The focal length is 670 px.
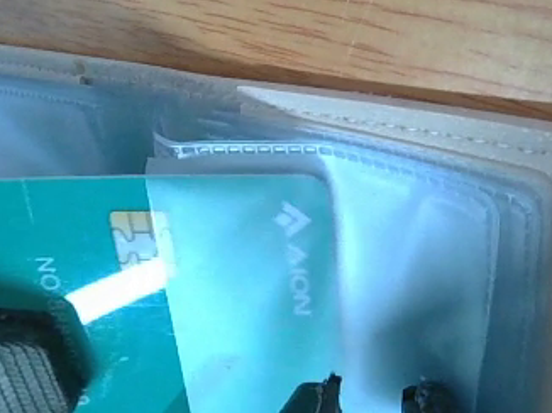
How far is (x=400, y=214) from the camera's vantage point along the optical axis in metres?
0.081

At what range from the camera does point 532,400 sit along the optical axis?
7.8 centimetres

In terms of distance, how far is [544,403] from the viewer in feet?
0.253

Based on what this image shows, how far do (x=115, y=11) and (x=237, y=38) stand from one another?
29mm

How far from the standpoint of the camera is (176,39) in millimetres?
105

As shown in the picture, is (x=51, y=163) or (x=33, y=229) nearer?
(x=33, y=229)

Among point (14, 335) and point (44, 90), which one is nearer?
point (14, 335)

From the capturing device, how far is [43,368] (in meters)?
0.102

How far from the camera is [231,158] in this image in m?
0.094

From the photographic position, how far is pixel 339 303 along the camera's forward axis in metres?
0.094

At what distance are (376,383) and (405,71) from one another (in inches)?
1.79

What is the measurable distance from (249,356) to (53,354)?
0.029m

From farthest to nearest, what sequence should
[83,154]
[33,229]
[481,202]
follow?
[83,154] > [33,229] > [481,202]

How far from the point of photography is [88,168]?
0.423ft

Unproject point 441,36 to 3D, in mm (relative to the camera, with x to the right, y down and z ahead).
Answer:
(18, -19, 72)

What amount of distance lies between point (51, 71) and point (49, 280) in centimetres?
4.8

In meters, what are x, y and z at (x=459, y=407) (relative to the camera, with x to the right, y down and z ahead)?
(0.024, 0.027, 0.087)

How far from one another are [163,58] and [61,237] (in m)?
0.033

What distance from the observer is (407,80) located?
77 mm

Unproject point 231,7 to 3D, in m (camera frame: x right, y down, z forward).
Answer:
(-0.006, -0.028, 0.094)

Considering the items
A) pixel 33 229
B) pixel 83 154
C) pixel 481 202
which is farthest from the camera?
pixel 83 154
